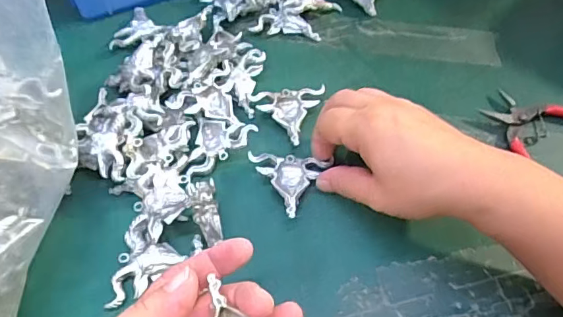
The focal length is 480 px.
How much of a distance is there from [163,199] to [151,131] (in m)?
0.079

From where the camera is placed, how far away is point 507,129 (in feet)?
1.216

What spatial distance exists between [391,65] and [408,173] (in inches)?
6.58

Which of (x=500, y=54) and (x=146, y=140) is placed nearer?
(x=146, y=140)

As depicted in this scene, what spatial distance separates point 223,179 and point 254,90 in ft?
0.282

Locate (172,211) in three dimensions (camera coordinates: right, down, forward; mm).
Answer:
(-68, 33, 301)

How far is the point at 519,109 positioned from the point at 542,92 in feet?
0.115

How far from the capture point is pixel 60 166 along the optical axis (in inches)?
11.98

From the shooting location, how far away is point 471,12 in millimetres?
453

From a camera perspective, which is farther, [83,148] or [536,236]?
[83,148]

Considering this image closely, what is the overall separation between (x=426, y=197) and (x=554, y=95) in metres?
0.201

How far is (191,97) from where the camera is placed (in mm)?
370

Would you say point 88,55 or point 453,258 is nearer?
point 453,258

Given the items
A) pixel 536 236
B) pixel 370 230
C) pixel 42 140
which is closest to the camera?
pixel 536 236

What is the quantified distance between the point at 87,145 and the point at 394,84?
0.247 metres

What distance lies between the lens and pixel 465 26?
44.2cm

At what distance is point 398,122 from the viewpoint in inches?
11.20

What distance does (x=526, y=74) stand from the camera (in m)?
0.412

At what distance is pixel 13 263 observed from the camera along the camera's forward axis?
0.853ft

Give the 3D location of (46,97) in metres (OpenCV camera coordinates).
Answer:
(-0.143, -0.037, 0.293)

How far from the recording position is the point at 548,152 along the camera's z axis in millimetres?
363

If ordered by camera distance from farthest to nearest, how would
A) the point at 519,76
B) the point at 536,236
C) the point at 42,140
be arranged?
the point at 519,76, the point at 42,140, the point at 536,236

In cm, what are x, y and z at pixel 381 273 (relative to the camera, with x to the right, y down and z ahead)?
(6.5, 7.4, 31.3)
